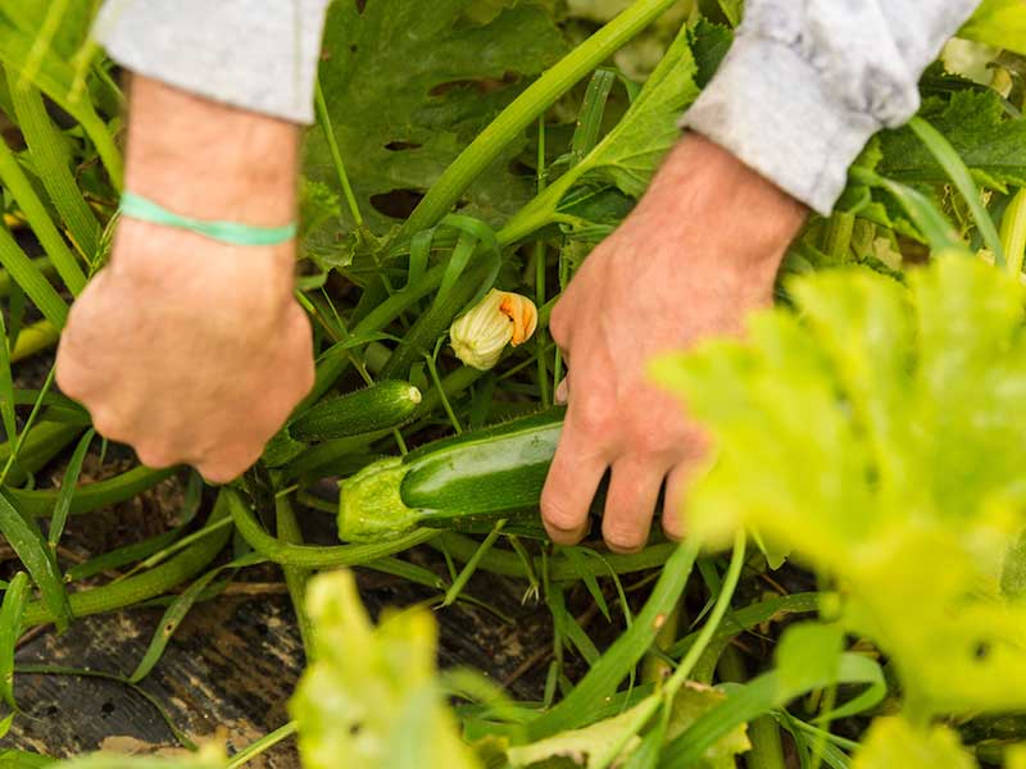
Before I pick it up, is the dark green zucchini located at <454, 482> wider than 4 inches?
No

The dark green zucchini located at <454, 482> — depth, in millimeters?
778 millimeters

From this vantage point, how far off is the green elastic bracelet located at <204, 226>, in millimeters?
601 millimeters

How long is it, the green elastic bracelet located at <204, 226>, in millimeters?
57 millimeters

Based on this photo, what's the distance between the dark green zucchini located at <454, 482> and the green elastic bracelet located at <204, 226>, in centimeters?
21.4 centimeters

